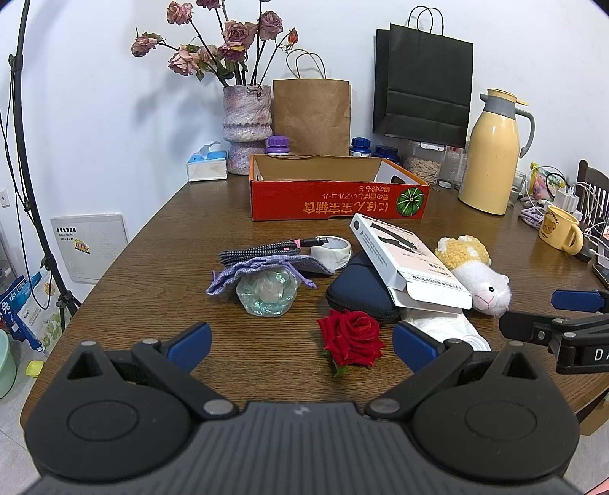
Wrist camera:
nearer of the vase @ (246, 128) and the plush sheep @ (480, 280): the plush sheep
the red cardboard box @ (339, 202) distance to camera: 18.6 inches
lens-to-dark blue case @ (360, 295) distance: 9.9 inches
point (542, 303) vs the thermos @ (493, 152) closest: point (542, 303)
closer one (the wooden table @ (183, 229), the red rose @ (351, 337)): the red rose
